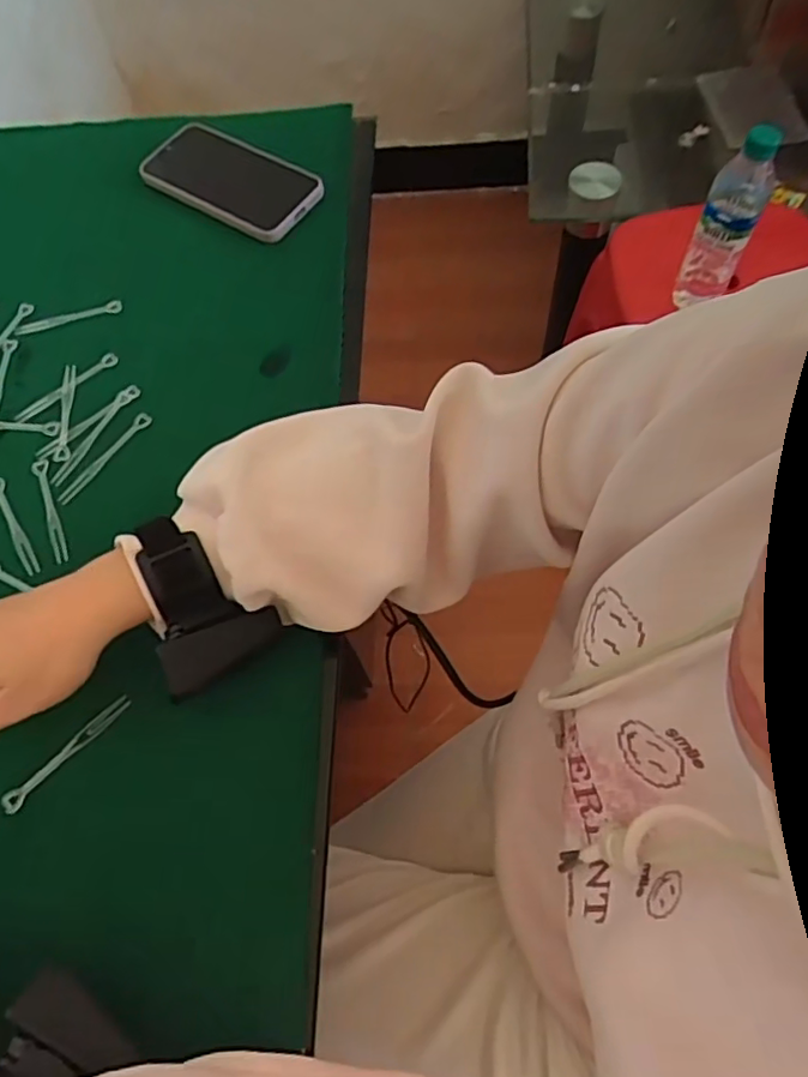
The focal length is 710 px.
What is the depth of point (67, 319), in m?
0.57
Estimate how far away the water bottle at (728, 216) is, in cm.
80.6
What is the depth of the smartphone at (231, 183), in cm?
61.6
